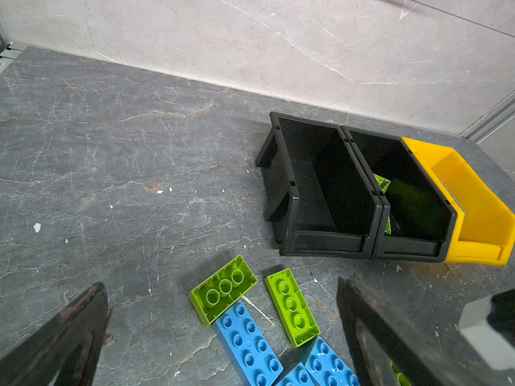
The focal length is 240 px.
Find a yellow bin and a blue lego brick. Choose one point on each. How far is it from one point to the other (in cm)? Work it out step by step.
Yellow bin: pixel (488, 224), depth: about 36.5 cm
Blue lego brick: pixel (255, 362), depth: about 20.4 cm
Gap in the image plane: about 38.5 cm
Depth gap = 36.5 - 20.4 = 16.1 cm
Distance = sqrt(gap in the image plane^2 + depth gap^2) = sqrt(38.5^2 + 16.1^2) = 41.7 cm
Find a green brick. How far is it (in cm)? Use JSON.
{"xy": [302, 330], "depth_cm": 24.1}
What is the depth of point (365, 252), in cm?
29.0
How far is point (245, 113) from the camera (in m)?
0.468
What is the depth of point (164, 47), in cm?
47.9
